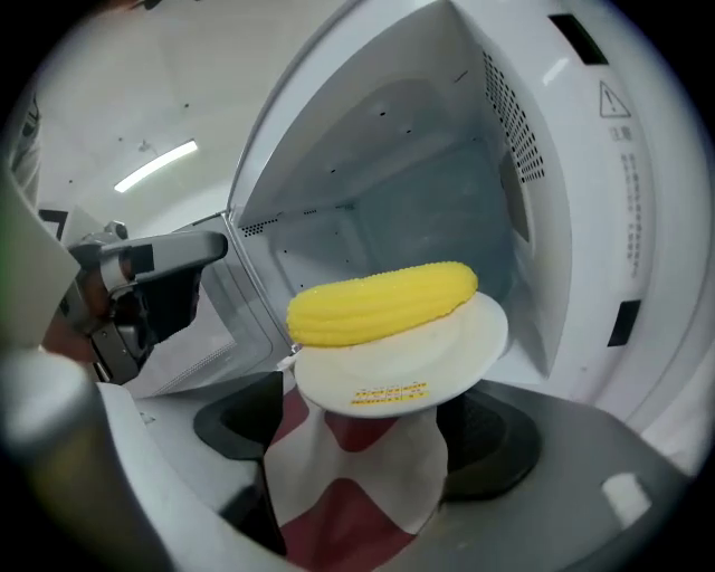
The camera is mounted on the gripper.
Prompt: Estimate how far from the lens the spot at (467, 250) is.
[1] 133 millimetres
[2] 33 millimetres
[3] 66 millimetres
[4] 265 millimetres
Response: [4] 265 millimetres

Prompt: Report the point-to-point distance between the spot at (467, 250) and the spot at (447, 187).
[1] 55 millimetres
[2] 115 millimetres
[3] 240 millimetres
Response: [2] 115 millimetres

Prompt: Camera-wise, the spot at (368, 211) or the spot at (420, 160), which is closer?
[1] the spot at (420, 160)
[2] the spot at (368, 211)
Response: [1] the spot at (420, 160)

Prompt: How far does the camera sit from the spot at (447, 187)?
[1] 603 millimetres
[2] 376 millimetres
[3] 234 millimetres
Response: [3] 234 millimetres

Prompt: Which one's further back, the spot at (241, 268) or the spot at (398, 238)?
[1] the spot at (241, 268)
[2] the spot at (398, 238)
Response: [2] the spot at (398, 238)

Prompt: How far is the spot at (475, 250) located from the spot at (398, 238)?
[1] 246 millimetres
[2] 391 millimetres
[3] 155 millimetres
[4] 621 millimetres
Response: [3] 155 millimetres

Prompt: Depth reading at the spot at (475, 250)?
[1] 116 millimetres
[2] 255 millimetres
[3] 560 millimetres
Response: [2] 255 millimetres

